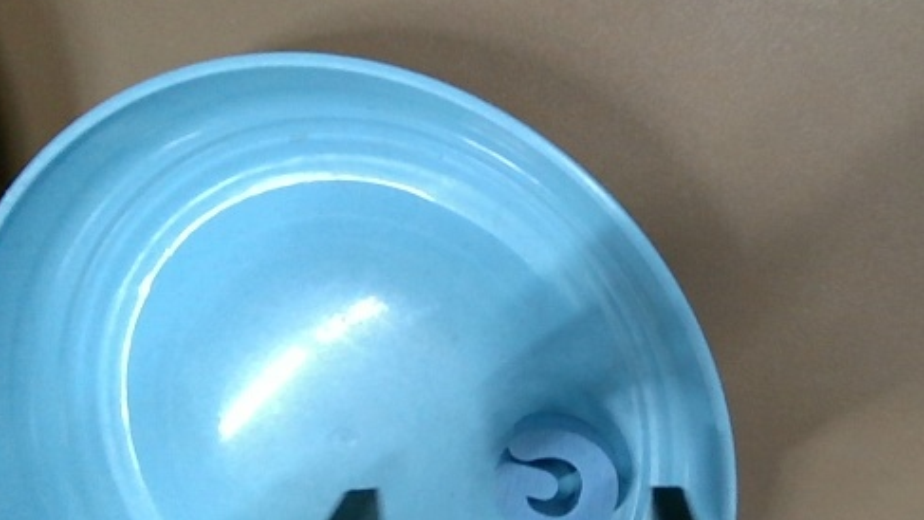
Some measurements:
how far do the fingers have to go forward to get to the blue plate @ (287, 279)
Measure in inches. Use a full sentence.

The gripper's remaining advance to be level with the blue plate @ (287, 279) is 1.3 inches.

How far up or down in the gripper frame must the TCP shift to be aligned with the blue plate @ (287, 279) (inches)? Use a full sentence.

The up/down offset of the blue plate @ (287, 279) from the tool axis, in the end effector's frame, is 1.9 inches up.

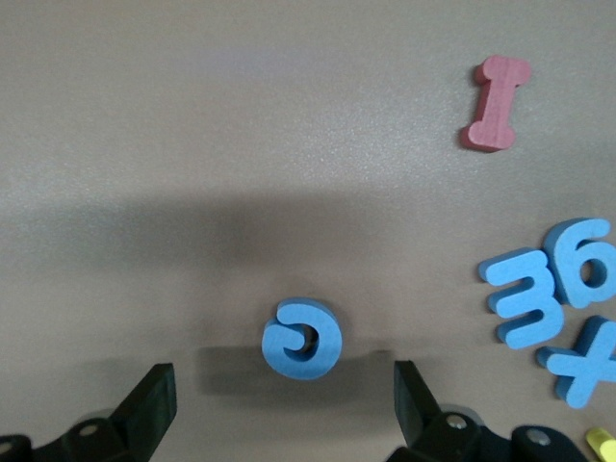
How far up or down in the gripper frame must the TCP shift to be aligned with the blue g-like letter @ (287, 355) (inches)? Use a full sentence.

The up/down offset of the blue g-like letter @ (287, 355) from the tool axis, in the end effector's frame, is 0.5 inches up.

